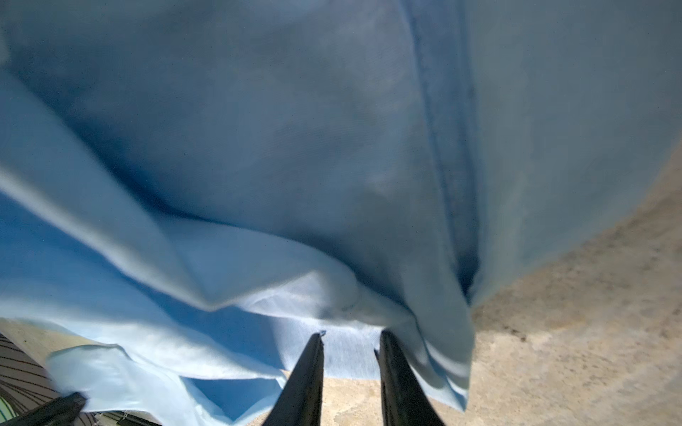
(1) Estimate the true distance between the point at column 367, row 401 and the point at column 139, row 64. (in millimetres) Return JSON.
Solution: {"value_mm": 166}
(2) Estimate the real-world distance between the point at column 556, row 358 and the point at column 546, row 269. (in millimetres) Return JSON.
Solution: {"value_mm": 36}
(3) Would the point at column 620, row 350 be more than 35 mm from the camera in this shot? Return JSON.
Solution: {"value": true}
(4) The point at column 413, row 356 and the point at column 139, row 64: which is further from the camera? Return JSON.
Solution: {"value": "point at column 413, row 356"}
(5) am i right that the point at column 546, row 269 is further from camera than the point at column 479, row 345
Return JSON.
Solution: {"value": false}
(6) Find the depth of the point at column 367, row 401. (in millimetres) Return JSON.
Solution: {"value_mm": 133}
(7) How far is the point at column 556, row 358 from me, looking through this camera in millimetres? Return JSON.
Solution: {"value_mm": 80}
